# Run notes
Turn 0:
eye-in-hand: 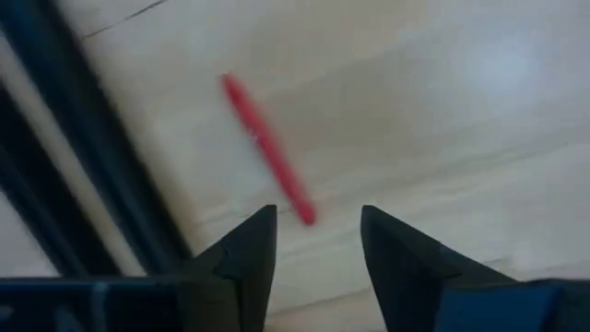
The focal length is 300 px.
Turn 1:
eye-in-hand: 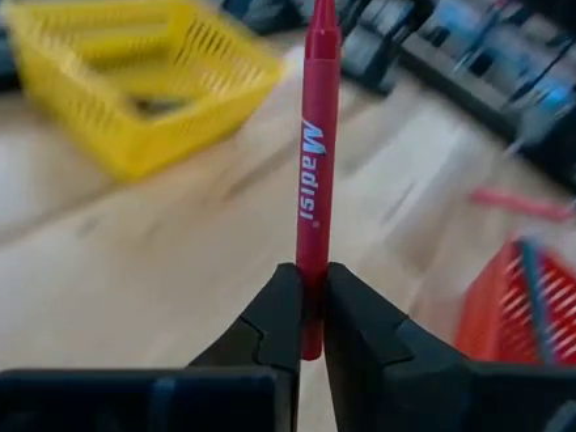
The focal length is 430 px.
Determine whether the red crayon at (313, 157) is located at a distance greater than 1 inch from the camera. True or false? true
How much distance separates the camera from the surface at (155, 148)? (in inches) 9.5 inches
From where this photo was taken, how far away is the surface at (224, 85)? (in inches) 13.3 inches
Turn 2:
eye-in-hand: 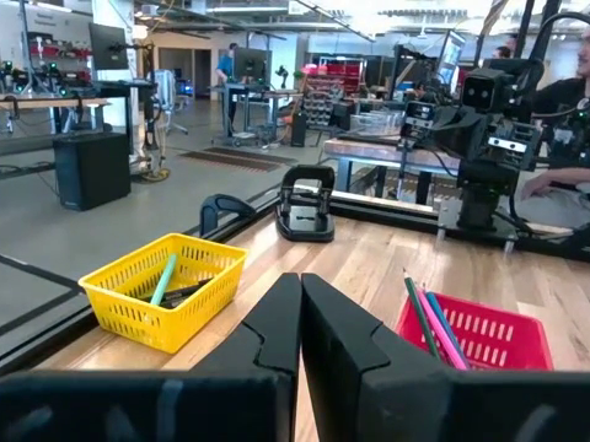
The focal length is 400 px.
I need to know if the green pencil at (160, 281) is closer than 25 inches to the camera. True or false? true
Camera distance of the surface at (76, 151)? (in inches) 117.4 inches
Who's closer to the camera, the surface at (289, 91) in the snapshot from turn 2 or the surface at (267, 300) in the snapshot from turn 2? the surface at (267, 300) in the snapshot from turn 2
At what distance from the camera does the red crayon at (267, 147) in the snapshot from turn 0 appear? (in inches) 6.1 inches
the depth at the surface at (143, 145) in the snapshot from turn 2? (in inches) 170.8 inches
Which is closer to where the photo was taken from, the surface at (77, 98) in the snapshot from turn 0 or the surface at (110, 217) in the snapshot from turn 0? the surface at (77, 98) in the snapshot from turn 0
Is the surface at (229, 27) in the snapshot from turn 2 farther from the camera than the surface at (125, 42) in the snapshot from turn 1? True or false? true
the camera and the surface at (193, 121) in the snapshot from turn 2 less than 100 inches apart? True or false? false
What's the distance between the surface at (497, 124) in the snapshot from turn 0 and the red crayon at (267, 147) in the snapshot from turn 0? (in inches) 4.4 inches
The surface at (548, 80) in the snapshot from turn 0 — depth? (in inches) 5.1 inches
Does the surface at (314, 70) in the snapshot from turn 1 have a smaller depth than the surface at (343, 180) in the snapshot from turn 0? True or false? true
